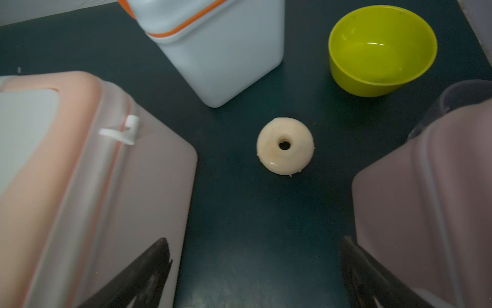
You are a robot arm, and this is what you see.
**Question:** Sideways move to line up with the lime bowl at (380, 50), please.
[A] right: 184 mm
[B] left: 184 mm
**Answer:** [A]

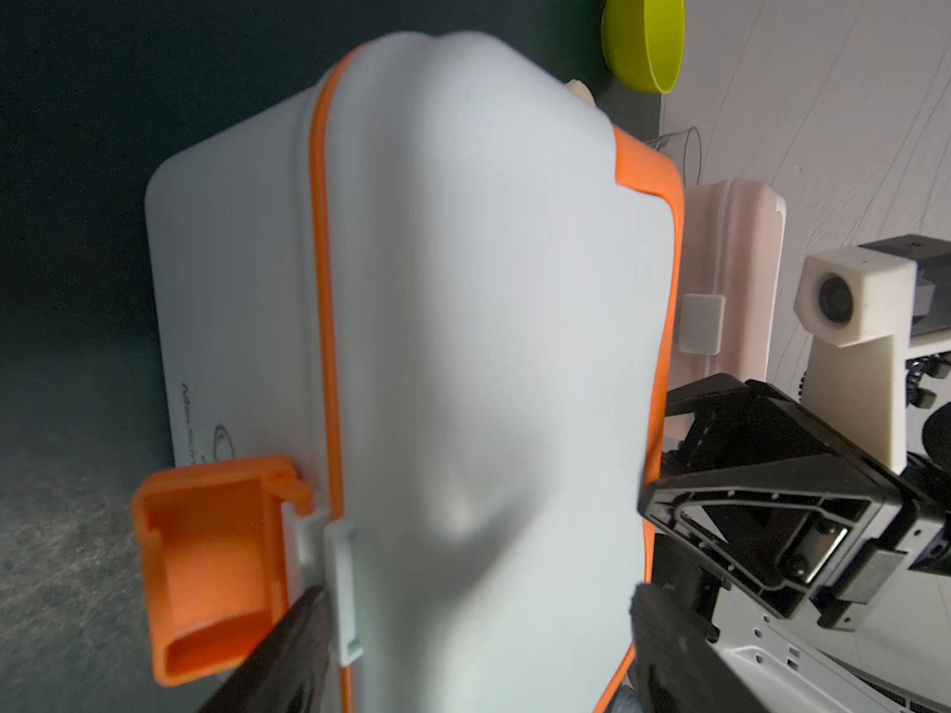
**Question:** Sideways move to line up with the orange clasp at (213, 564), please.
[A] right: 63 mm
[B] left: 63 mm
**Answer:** [B]

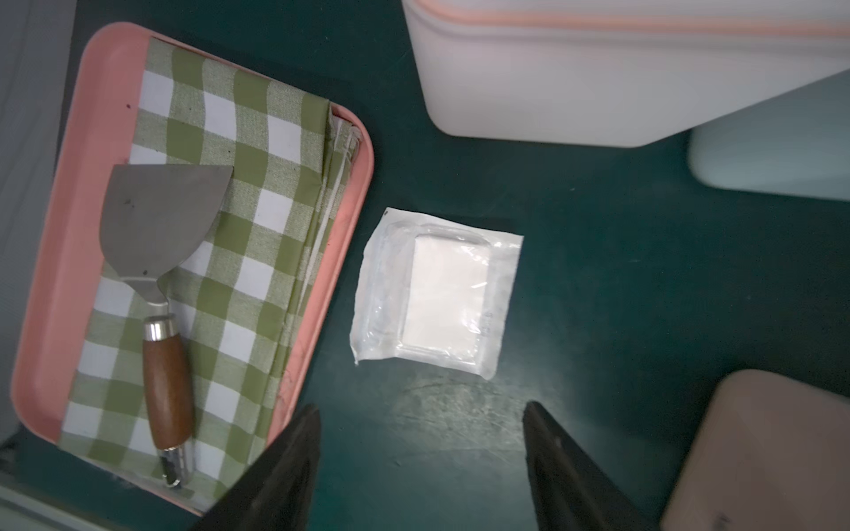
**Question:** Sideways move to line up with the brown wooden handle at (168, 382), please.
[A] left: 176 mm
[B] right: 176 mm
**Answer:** [A]

